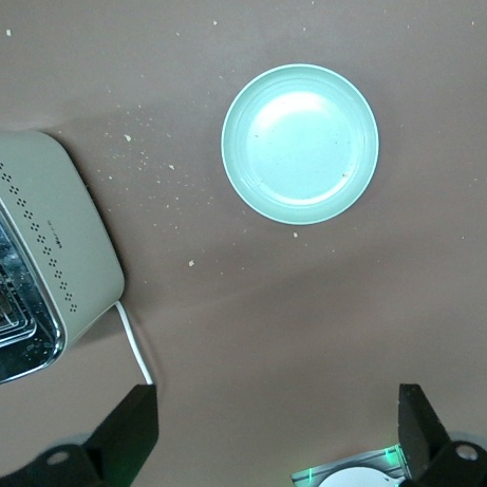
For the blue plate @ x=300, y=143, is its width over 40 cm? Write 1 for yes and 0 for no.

0

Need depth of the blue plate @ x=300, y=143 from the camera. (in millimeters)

around 529 mm

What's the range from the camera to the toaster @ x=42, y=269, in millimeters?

around 397 mm

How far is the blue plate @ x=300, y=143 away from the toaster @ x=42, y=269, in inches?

around 12.7 in

